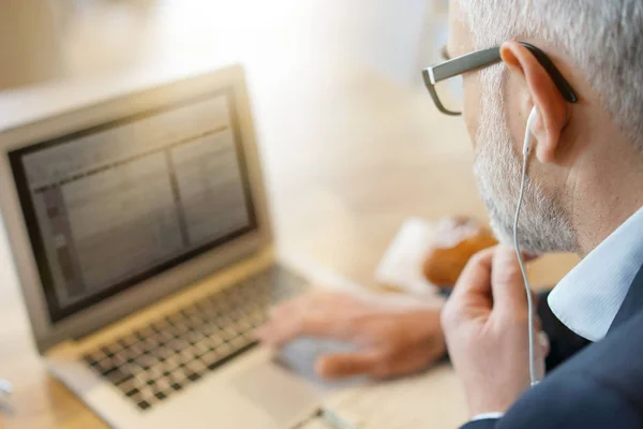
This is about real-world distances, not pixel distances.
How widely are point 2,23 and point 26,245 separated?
1559 mm

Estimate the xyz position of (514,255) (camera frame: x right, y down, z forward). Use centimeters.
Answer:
(22, 5, 80)

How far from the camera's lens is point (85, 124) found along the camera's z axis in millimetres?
849

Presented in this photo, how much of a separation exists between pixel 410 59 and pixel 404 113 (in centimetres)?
179

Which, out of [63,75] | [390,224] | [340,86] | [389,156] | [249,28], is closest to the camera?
[390,224]

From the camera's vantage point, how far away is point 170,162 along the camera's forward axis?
93cm

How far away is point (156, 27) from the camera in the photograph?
238cm

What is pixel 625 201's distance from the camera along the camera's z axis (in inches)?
23.1

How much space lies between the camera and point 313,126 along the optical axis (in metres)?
1.51

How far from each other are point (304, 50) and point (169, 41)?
2.22 ft

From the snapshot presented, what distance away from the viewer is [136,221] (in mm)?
916

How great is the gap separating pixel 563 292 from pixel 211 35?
1.99 metres

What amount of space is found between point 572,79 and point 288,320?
1.63 feet

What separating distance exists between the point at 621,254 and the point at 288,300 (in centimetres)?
50

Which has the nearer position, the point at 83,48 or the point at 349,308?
the point at 349,308

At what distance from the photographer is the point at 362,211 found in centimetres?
121

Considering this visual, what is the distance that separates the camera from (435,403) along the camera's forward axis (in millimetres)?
825

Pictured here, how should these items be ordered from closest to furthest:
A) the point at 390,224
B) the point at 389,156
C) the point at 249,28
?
the point at 390,224
the point at 389,156
the point at 249,28

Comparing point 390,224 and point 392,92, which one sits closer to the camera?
point 390,224

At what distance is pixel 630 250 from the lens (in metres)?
0.58

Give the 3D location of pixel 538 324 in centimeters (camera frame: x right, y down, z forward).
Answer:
(24, 12, 78)

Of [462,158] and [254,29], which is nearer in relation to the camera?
[462,158]

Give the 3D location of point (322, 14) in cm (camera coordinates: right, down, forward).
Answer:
(0, -92, 326)
